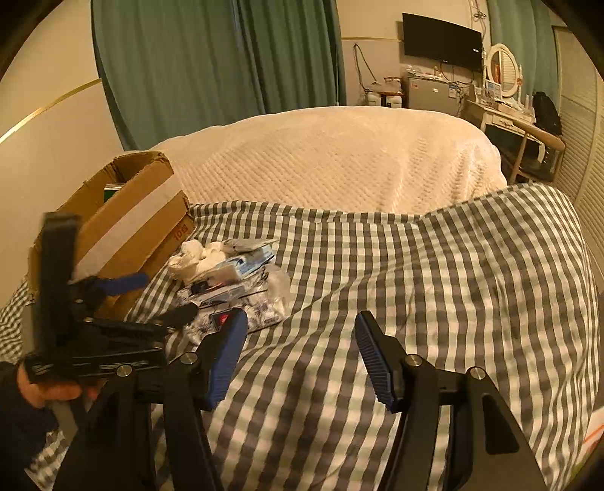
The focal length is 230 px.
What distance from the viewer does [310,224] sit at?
317 millimetres

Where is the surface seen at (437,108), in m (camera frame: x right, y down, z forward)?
(0.988, -1.062, 1.258)

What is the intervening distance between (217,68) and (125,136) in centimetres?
104.2

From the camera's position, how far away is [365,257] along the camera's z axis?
27.1 cm

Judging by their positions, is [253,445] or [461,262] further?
[461,262]

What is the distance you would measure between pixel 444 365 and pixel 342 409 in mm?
88

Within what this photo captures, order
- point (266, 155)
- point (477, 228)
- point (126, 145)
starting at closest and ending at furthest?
1. point (477, 228)
2. point (266, 155)
3. point (126, 145)

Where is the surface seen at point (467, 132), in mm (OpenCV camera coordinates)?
(391, -286, 398)

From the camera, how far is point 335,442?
0.129 m

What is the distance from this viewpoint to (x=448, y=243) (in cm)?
22.2

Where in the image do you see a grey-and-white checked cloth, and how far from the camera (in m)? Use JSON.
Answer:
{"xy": [434, 272], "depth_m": 0.200}

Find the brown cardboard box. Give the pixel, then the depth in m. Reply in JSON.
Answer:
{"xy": [125, 223], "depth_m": 0.229}

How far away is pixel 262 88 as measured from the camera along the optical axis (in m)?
1.773

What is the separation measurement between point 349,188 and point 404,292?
20.2cm

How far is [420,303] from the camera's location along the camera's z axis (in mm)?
184

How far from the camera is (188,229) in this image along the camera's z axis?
0.353 m

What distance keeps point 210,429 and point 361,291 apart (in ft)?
0.608

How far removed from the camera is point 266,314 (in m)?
0.232

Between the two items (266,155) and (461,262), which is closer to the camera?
(461,262)
